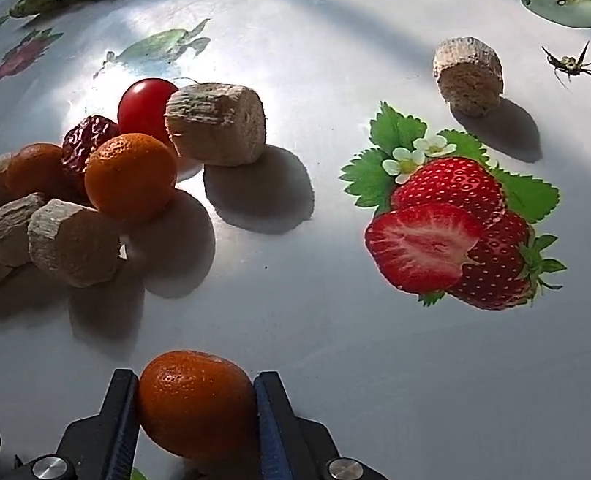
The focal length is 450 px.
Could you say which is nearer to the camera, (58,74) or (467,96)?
(467,96)

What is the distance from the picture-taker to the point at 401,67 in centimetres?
19.6

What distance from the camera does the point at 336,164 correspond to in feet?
0.563

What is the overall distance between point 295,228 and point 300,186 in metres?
0.019

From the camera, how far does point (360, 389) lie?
12.4cm

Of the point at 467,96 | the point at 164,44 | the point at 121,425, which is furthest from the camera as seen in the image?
the point at 164,44

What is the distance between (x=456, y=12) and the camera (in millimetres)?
215

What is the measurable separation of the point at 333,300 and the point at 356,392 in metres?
0.031

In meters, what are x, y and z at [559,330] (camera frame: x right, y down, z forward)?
(0.083, 0.025, 0.120)

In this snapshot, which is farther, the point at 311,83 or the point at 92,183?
the point at 311,83

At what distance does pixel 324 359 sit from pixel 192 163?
104mm

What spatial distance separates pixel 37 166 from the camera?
17.4 centimetres

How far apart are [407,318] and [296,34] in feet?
0.547

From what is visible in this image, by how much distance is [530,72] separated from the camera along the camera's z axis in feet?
0.588

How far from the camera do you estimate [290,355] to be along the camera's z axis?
13.4 centimetres

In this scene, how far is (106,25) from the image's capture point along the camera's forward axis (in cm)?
30.0

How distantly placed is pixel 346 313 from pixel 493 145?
0.292ft

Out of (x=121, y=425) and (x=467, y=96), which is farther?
(x=467, y=96)

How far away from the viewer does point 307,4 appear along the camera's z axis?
0.803ft

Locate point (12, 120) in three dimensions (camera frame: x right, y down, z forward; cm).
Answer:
(-19.0, -8.7, 25.7)

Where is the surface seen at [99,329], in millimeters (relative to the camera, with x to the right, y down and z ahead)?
(-72, 34, 153)

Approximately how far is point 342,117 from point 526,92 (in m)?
0.086

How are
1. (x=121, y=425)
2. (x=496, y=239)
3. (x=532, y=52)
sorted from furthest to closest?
(x=532, y=52) > (x=496, y=239) > (x=121, y=425)
